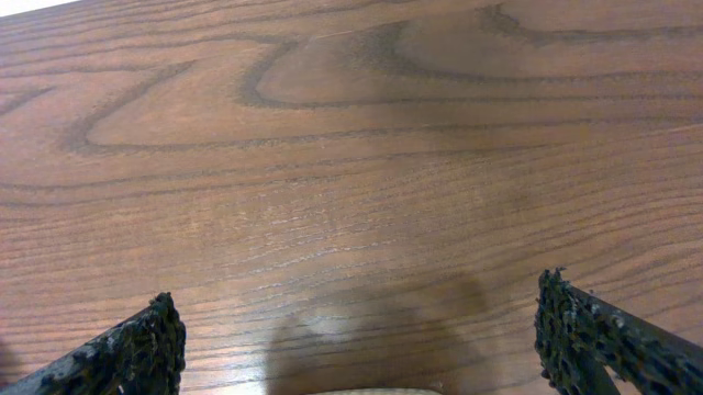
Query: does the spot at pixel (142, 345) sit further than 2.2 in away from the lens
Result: yes
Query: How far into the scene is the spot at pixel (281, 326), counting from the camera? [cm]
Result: 23.3
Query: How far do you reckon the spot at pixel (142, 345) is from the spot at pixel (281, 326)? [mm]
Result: 165
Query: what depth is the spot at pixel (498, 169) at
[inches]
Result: 8.9
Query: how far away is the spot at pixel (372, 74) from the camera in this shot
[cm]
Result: 24.1
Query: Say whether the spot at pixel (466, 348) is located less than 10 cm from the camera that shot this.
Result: no
